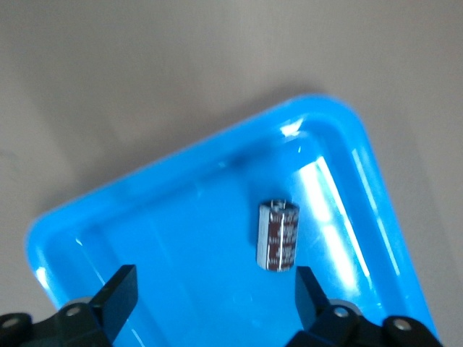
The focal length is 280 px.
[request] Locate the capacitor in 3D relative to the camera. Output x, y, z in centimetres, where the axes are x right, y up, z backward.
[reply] 3.1, -4.1, -19.6
